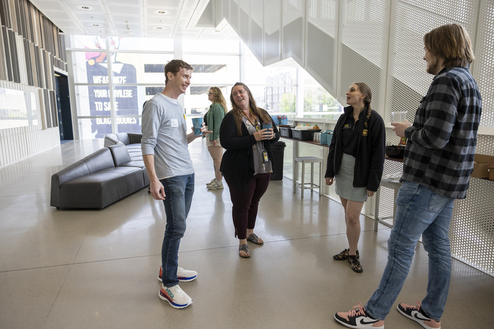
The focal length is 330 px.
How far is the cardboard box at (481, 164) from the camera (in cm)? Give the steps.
Edge pixels: (484, 154), (480, 178)
True span ≈ 18.8 cm
Span in pixels = sqrt((484 - 480)^2 + (178 - 154)^2) = 24 px
Distance from the camera = focal length * true span / span in pixels = 330 * 18.8 / 24 = 258.5 cm
